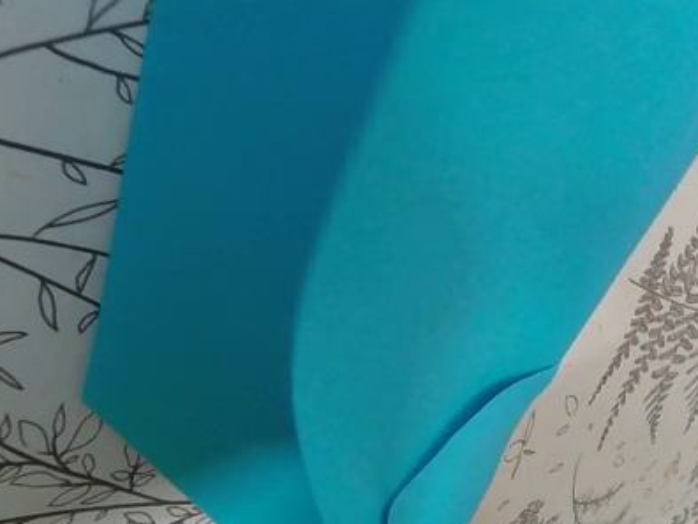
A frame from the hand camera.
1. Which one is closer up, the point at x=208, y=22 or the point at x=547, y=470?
point at x=208, y=22
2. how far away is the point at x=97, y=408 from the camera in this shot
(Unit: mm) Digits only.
82
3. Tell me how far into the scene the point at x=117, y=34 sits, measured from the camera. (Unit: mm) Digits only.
68
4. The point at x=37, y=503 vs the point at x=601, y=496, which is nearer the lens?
point at x=37, y=503
